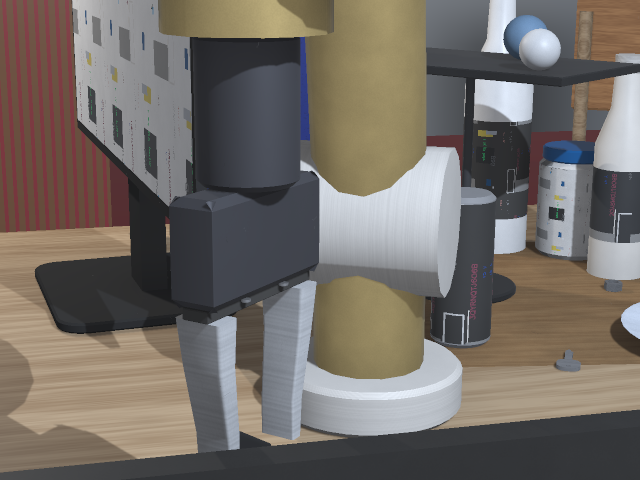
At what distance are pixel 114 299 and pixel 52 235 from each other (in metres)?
0.310

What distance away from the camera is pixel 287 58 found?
550 millimetres

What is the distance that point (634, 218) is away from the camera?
121.2 centimetres

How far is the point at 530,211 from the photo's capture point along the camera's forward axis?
5.035ft

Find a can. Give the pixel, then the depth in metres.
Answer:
[470, 276], 1.001 metres

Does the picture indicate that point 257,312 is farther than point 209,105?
Yes

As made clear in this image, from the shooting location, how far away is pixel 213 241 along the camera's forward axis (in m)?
0.540

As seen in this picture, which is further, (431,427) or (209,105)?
(431,427)

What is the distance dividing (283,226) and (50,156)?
98.06 inches

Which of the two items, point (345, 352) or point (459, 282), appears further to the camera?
point (459, 282)

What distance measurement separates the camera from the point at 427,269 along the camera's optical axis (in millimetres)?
812

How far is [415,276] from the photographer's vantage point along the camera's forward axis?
2.694ft

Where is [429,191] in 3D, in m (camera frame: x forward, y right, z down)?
(0.806, 0.075, -0.033)

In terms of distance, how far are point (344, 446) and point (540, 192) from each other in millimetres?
796

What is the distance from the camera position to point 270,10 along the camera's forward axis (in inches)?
20.57

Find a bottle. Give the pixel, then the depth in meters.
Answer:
(617, 184), 1.204 meters

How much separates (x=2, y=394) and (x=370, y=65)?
15.44 inches

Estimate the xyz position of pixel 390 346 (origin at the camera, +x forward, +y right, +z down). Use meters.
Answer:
(0.851, 0.051, 0.077)

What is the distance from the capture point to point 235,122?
548 millimetres
